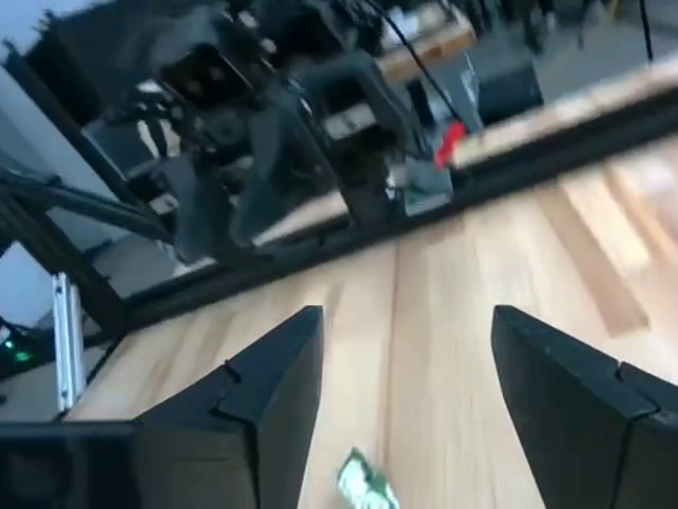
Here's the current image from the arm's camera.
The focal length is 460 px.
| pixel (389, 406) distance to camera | 294 millimetres |
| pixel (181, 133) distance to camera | 274 millimetres |
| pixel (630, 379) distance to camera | 67 millimetres |
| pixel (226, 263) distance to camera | 560 millimetres |
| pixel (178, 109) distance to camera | 263 millimetres |
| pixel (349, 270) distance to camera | 455 millimetres |
